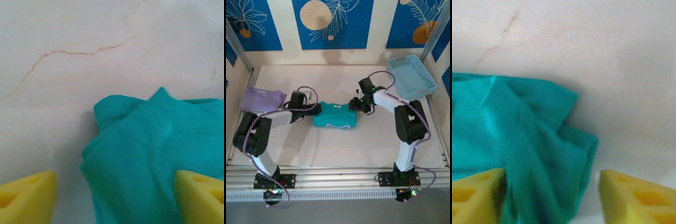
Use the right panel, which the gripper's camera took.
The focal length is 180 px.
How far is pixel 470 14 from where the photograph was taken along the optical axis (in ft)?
0.437

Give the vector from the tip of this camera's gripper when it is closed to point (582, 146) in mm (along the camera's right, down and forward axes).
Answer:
(17, -13, 18)

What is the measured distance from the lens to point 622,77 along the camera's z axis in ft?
0.354

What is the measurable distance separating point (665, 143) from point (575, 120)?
0.177 feet

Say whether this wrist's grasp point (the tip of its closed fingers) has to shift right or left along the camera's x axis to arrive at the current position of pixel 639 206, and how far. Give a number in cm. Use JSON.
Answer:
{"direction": "right", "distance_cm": 3.0}

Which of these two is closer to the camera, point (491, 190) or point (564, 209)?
point (491, 190)

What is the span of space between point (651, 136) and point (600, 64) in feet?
0.170

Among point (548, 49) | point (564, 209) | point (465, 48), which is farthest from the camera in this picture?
point (465, 48)

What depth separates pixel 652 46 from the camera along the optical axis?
99mm

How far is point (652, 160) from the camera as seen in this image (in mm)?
113

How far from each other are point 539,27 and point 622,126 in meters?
0.082

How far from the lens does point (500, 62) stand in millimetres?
134

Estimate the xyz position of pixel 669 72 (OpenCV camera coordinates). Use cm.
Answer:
(5.5, -2.1, 9.9)

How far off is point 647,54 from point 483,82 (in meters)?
0.094

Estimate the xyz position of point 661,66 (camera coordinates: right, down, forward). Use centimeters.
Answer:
(5.1, -2.4, 10.0)

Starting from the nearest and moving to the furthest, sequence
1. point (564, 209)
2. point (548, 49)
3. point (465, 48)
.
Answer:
point (564, 209) → point (548, 49) → point (465, 48)

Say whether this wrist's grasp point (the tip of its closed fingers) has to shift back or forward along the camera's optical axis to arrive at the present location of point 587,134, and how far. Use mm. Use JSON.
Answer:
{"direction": "forward", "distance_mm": 26}

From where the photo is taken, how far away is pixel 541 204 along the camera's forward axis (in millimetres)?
93

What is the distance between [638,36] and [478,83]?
96 millimetres

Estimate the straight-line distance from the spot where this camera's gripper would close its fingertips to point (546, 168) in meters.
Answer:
0.008

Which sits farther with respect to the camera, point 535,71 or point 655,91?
point 535,71

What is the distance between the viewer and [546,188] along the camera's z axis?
95 mm

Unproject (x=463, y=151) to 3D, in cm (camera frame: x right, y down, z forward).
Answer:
(-6.1, 2.4, 10.7)

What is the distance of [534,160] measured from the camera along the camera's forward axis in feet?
0.319

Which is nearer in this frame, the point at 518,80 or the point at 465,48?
the point at 518,80

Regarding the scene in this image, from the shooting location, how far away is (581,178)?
10.9cm

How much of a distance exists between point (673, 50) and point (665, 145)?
2.05 inches
